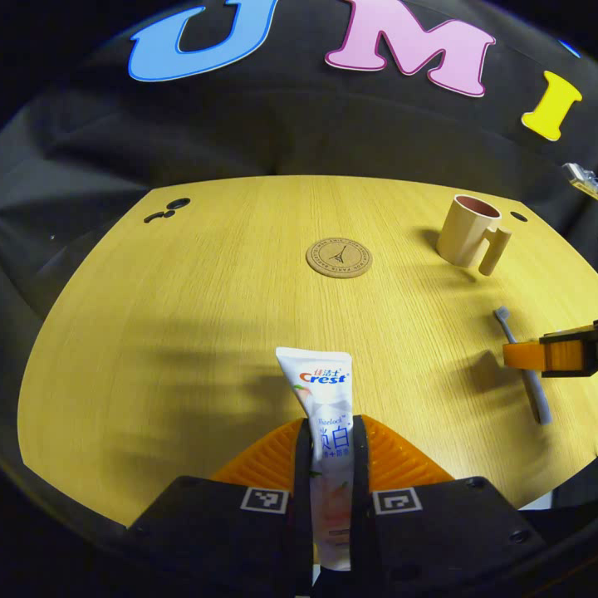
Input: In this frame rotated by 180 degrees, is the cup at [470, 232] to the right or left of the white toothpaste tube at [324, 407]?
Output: left
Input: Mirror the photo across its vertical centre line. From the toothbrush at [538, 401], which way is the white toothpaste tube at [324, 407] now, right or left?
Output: right
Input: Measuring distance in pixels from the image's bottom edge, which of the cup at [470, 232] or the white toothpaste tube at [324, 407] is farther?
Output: the cup
